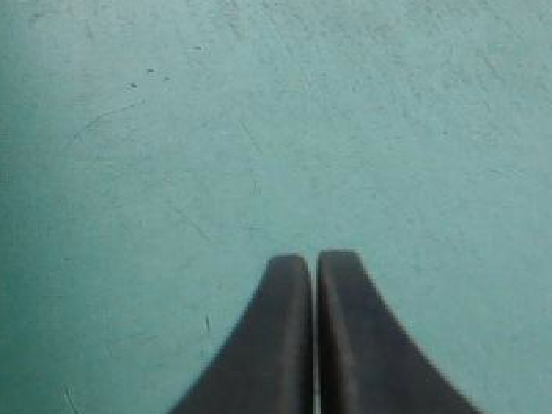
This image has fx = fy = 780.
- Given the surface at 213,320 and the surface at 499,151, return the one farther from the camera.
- the surface at 499,151
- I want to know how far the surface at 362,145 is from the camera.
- 37.7 centimetres
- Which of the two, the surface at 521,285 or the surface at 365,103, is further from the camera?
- the surface at 365,103
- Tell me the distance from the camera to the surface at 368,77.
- 40.8 centimetres
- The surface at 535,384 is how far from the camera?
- 30.3 centimetres
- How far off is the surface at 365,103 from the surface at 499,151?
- 7.1 centimetres
